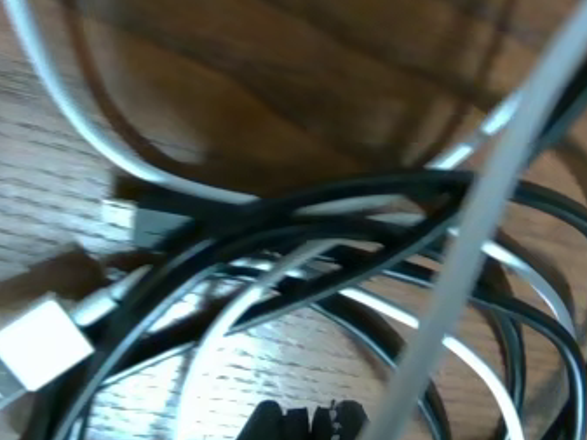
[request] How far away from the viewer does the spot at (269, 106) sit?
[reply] 10.7 cm
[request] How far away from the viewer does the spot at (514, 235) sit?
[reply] 12.6 cm
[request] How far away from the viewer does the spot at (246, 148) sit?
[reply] 11.0 cm
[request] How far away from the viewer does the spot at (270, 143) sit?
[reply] 11.0 cm
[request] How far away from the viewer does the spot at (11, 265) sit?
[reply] 11.3 cm
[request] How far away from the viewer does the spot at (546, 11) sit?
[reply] 10.6 cm
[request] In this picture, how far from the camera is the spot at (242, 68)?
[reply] 10.4 cm
